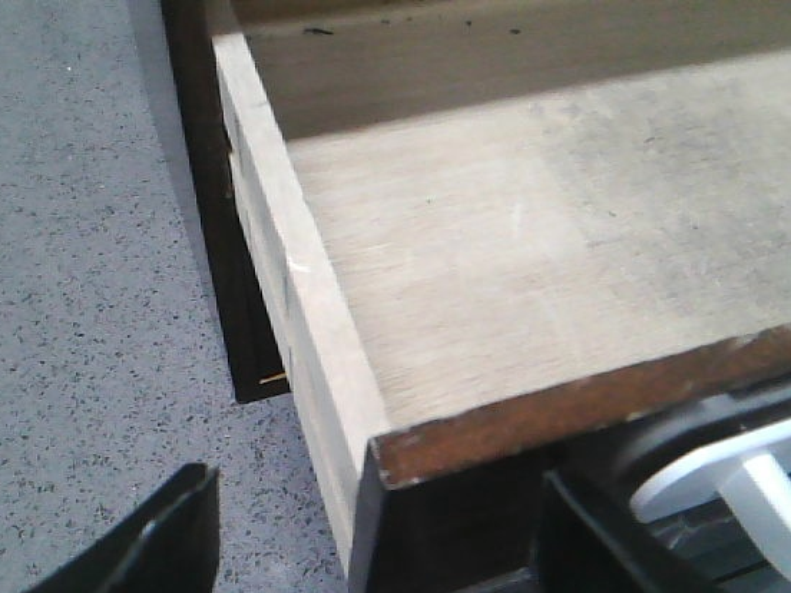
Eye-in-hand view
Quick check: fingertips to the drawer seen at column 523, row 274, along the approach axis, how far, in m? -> 0.125m more.
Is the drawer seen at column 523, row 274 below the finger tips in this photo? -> No.
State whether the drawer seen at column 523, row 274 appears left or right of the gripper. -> Pretty sure it's right.
